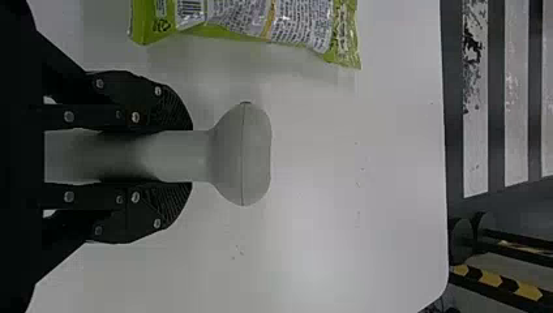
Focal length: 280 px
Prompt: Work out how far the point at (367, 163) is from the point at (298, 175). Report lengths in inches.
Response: 4.4

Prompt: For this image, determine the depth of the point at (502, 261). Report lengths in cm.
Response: 194.5

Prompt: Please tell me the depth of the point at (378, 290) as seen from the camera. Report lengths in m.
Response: 0.382

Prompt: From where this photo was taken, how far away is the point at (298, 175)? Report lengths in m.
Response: 0.306

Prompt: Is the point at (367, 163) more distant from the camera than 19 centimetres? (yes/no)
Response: Yes

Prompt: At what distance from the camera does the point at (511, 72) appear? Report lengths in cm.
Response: 250.4

